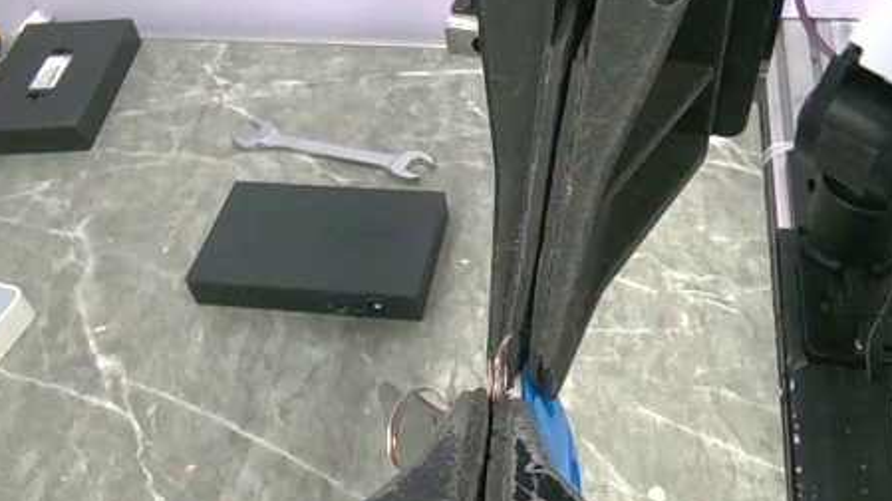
How long is the black box at (314,247) from one end to the other?
A: 0.053 meters
B: 0.163 meters
C: 0.030 meters
D: 0.093 meters
B
